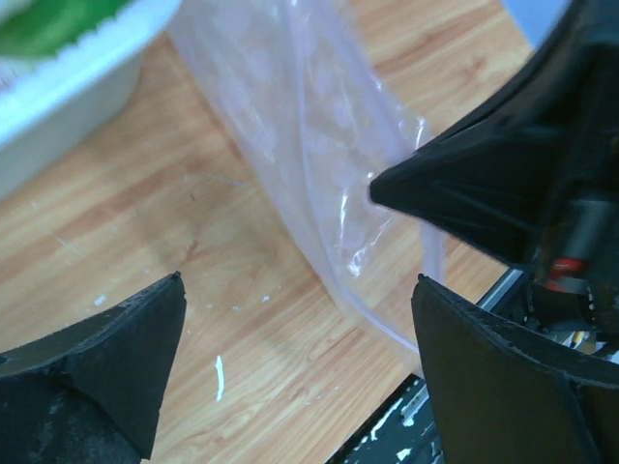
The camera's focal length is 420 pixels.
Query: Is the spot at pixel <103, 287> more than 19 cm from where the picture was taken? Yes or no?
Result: yes
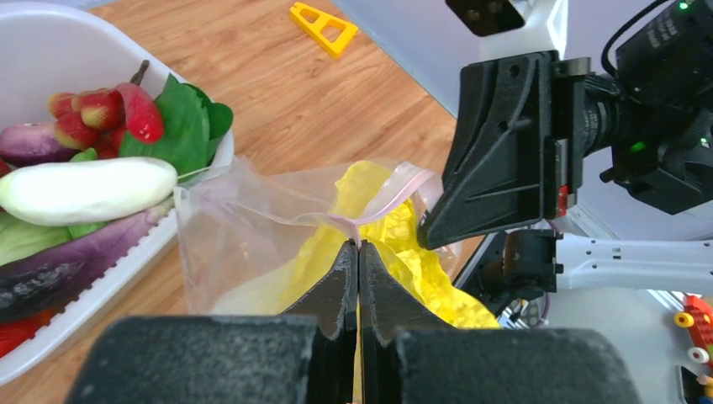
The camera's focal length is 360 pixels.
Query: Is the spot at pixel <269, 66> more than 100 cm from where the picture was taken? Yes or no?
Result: no
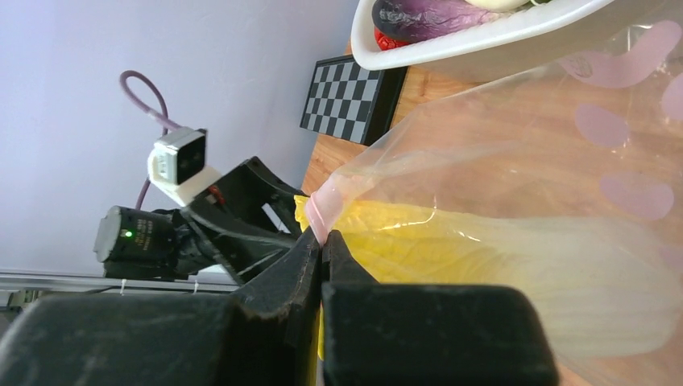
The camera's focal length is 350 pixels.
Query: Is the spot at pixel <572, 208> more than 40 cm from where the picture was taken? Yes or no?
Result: no
